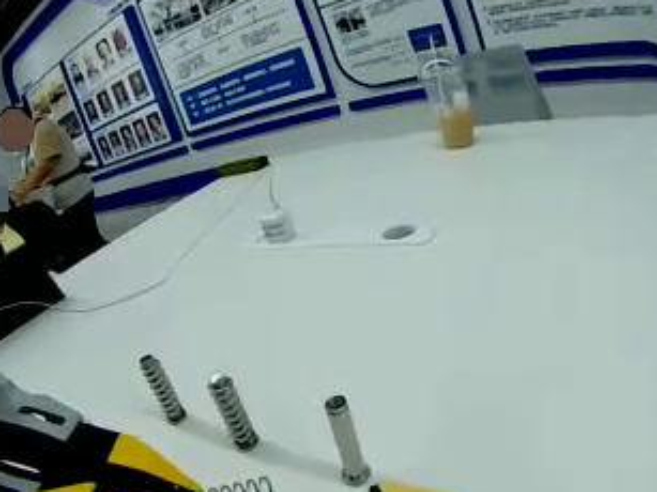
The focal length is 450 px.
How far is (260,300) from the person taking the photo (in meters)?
0.469

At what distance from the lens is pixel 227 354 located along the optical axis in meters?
0.386

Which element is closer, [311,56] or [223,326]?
[223,326]

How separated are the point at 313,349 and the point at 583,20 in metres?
2.021

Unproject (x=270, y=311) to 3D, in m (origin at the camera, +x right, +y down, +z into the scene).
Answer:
(-0.057, 0.065, 0.444)

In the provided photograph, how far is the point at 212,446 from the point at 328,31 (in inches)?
90.19

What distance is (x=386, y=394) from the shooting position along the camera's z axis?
290 millimetres

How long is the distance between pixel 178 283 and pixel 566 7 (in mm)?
1985

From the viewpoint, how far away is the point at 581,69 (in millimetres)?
1707

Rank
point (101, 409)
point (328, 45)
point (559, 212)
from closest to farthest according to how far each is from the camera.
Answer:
point (101, 409), point (559, 212), point (328, 45)

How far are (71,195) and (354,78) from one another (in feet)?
5.733

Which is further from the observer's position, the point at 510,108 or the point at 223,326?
the point at 510,108

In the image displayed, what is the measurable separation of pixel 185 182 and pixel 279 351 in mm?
3110

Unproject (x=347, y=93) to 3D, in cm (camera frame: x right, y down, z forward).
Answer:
(12.6, -82.0, 233.3)

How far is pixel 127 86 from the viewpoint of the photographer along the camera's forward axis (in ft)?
9.886

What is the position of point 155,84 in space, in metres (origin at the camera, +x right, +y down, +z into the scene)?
(-1.181, -1.175, 2.884)

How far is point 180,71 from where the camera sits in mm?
2733

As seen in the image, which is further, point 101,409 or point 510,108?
point 510,108

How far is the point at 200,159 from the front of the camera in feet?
10.024

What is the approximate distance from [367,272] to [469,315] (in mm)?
144

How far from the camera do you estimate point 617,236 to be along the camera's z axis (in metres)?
0.391

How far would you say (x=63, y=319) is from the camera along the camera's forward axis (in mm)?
576

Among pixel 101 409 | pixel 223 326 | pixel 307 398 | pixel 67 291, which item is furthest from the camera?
pixel 67 291
